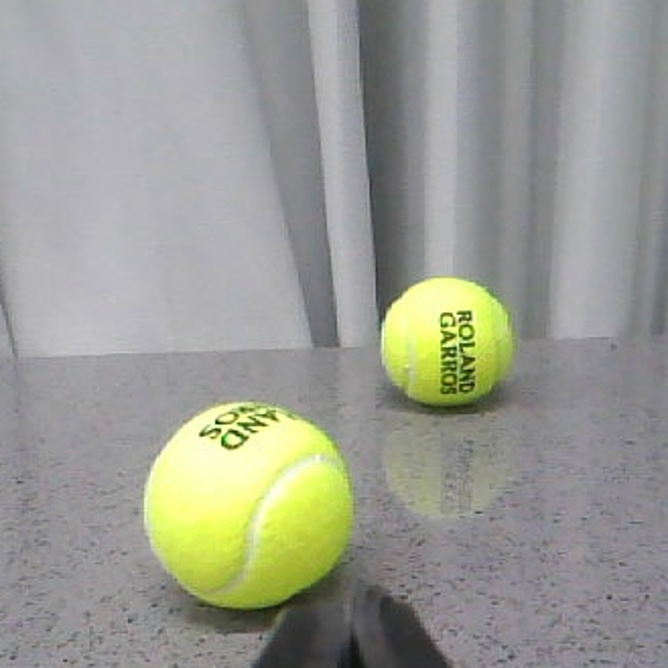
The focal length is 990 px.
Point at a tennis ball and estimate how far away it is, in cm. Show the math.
Pixel: (246, 492)
Edges: (176, 578), (322, 431)
Apparent size = √((322 - 176)² + (578 - 431)²) = 207 px
Physical size ≈ 6.5 cm
Depth = focal length · physical size / apparent size = 990 · 6.5 / 207 = 31.1 cm
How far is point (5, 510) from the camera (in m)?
0.424
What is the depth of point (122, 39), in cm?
59.6
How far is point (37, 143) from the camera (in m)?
0.619
